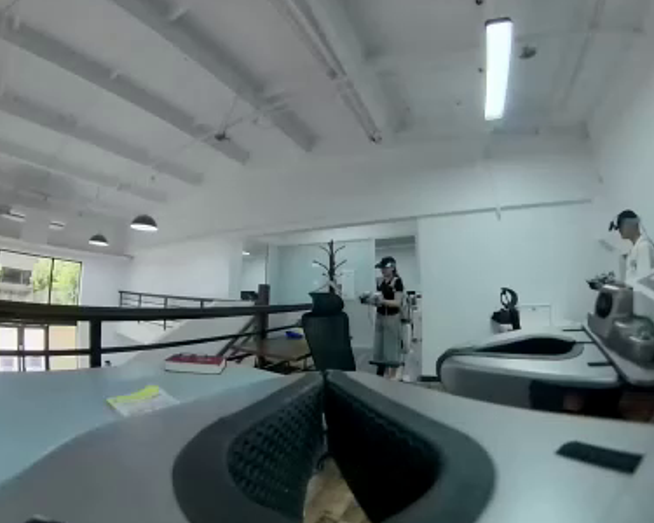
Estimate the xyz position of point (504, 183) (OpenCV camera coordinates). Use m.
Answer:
(2.402, -1.029, 3.078)

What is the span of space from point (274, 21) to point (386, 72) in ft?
4.405

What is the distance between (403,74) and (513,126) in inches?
68.13

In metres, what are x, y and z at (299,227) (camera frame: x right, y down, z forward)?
(-0.471, -0.575, 4.391)

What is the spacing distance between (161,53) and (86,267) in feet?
18.165

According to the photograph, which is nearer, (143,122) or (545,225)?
(545,225)

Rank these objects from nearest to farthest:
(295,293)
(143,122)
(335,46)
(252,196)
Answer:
(335,46)
(143,122)
(252,196)
(295,293)

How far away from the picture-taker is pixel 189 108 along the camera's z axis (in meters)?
3.292

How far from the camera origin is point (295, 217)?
4.460m

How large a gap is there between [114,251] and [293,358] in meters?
6.551

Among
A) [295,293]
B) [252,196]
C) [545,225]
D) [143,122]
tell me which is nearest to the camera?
[545,225]

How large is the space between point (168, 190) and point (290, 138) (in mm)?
3577

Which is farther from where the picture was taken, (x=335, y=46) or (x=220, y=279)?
(x=220, y=279)

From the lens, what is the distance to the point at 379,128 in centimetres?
337.8

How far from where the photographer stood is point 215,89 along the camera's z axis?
295.8cm

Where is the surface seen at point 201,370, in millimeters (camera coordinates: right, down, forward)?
(-610, 538, 1170)

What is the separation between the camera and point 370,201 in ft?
12.896

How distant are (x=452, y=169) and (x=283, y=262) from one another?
4.196 meters

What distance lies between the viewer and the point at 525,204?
9.674 feet

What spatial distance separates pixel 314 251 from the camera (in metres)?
5.925

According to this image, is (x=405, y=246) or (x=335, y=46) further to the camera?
(x=405, y=246)

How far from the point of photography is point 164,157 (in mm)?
4405

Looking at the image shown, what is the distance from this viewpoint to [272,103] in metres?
3.116
